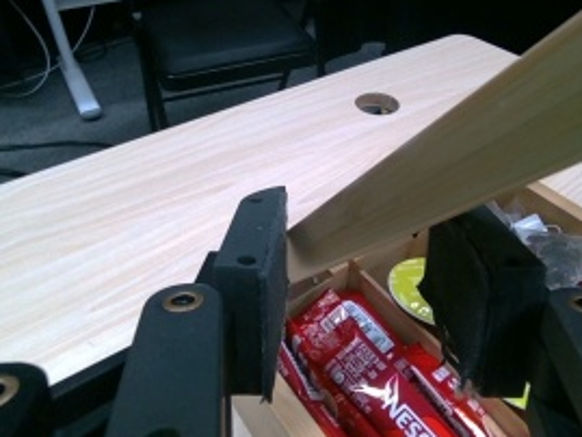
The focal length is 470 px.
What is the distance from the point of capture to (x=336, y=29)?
66.22 inches

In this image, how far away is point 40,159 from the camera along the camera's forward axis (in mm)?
1503

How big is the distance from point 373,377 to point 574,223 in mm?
176

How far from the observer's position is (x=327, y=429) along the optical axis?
0.652ft

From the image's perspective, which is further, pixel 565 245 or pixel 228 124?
pixel 228 124

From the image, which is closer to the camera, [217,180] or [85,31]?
[217,180]

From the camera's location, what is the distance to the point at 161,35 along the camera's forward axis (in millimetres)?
1157

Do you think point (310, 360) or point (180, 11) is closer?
point (310, 360)

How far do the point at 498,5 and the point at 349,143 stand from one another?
1.07 metres

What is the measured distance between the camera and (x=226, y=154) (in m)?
0.45

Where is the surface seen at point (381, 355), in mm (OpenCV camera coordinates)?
(40, 61, 207)

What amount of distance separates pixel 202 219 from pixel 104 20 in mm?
2024

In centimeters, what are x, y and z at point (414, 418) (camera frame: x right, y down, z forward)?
(5.0, 8.0, 18.6)

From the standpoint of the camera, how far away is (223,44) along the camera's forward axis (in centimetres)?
112.2

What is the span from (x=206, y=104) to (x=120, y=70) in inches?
20.01

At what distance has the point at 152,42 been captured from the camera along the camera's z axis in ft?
3.78

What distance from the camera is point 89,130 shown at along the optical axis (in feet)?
5.31

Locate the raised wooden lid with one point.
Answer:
(552,107)
